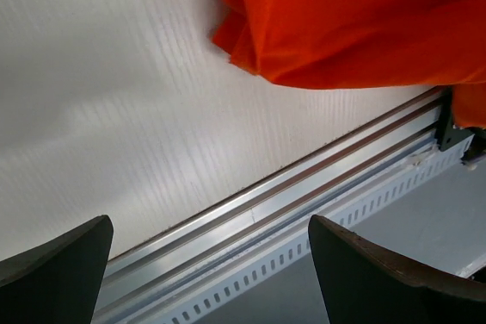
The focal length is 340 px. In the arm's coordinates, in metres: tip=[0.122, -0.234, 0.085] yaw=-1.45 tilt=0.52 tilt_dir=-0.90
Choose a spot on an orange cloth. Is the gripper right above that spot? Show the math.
Orange cloth: at (299, 28)
Going straight down, the gripper lands at: (154, 143)
Error right in the image ≈ 0.090 m
Error up in the image ≈ 0.061 m
Image right, in the arm's axes = (cos(yaw), sin(yaw)) = (cos(-1.45), sin(-1.45)) = (0.121, -0.993)
Image up, in the arm's axes = (-sin(yaw), cos(yaw)) = (0.993, 0.121)
Move = error right * image right + error up * image up = 0.090 * (0.121, -0.993) + 0.061 * (0.993, 0.121) = (0.071, -0.082) m
New position = tip + move = (0.122, -0.234) + (0.071, -0.082) = (0.193, -0.316) m
Distance to move = sqrt(0.071^2 + (-0.082)^2) = 0.108 m
Lined up (within 0.02 m)? 0.108 >= 0.02, so no
